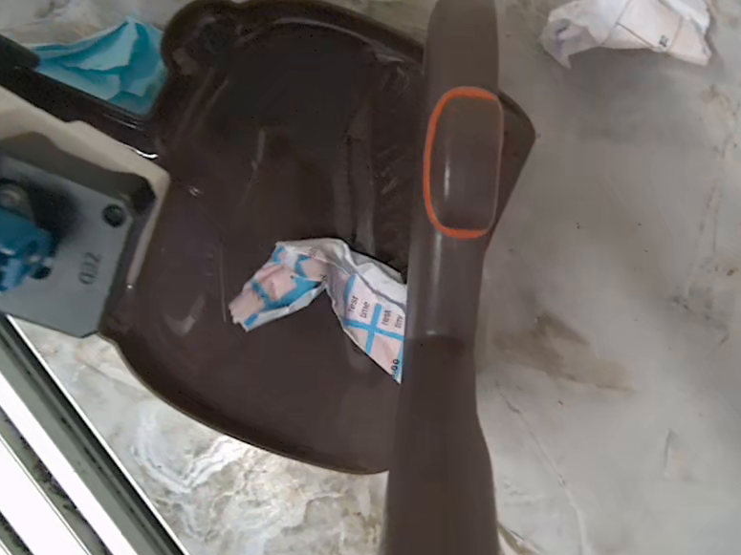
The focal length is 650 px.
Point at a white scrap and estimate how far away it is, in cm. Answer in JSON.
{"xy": [630, 12], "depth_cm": 25.5}
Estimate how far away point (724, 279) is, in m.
0.292
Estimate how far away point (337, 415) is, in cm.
26.0
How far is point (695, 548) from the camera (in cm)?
30.2
